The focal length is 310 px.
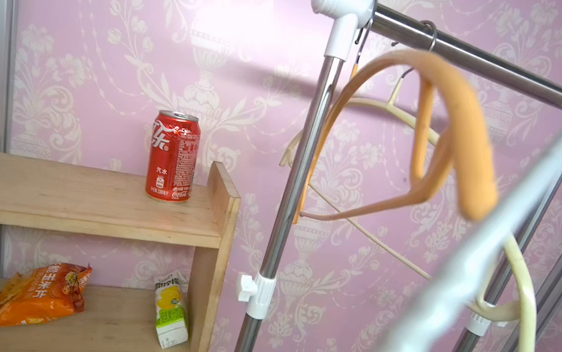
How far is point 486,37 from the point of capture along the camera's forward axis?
63.5 cm

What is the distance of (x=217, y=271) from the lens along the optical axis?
0.38 m

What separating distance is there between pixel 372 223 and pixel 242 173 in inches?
11.58

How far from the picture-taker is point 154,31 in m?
0.51

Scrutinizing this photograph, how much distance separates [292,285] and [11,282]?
0.53 m

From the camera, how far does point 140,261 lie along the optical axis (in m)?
0.60

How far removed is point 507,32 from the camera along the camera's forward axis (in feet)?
2.10

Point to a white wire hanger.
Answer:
(473, 268)

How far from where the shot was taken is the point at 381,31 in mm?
338

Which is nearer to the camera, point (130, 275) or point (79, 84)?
point (79, 84)

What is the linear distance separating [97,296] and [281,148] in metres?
0.42

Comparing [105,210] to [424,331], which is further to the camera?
[105,210]

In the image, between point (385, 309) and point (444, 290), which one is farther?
point (385, 309)

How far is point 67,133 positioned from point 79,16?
0.18 metres

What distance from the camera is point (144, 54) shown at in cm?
51.6

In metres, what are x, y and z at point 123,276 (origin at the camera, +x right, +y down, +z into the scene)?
(-0.328, 0.195, 0.600)

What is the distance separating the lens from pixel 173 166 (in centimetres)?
40.4

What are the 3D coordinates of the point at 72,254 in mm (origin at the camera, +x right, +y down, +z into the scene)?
(-418, 148, 567)
